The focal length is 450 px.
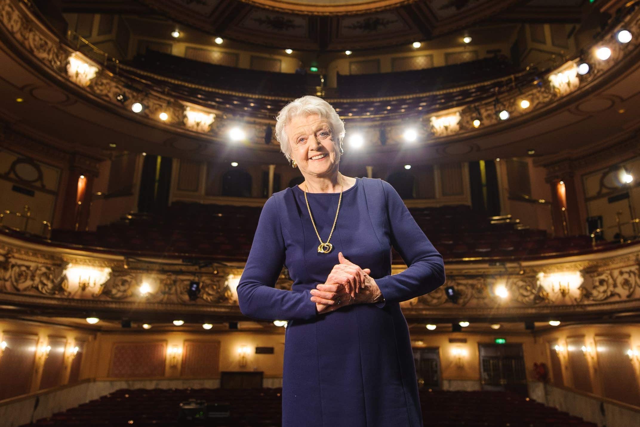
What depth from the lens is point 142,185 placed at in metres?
15.3

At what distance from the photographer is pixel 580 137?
11.2 meters

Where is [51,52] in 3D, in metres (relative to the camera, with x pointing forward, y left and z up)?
(8.31, 5.02, 3.00)

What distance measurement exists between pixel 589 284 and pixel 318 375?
8630 mm

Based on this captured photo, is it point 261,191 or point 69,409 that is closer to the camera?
point 69,409

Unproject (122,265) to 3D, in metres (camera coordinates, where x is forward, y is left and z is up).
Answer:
(8.12, 3.60, -0.95)

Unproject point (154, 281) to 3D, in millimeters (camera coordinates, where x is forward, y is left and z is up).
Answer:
(8289, 3088, -1256)

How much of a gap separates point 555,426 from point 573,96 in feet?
20.5

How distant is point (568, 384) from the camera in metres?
10.9

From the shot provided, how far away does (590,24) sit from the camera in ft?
42.2

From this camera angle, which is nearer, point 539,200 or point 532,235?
point 532,235

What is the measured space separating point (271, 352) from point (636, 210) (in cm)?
1034

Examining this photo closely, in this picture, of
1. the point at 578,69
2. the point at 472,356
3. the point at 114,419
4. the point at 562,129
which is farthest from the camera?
the point at 472,356

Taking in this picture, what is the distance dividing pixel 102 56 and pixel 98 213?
4974 millimetres

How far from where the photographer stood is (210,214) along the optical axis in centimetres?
1434

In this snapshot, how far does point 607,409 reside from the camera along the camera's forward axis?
9.07 metres

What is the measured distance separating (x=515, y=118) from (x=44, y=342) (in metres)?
11.6

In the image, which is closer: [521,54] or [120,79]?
[120,79]

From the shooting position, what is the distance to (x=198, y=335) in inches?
515

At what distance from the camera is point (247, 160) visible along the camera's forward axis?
1267cm

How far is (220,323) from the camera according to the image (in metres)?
10.3

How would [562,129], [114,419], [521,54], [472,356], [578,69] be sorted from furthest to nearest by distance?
[521,54] → [472,356] → [562,129] → [578,69] → [114,419]

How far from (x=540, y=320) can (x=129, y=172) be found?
13.3 meters
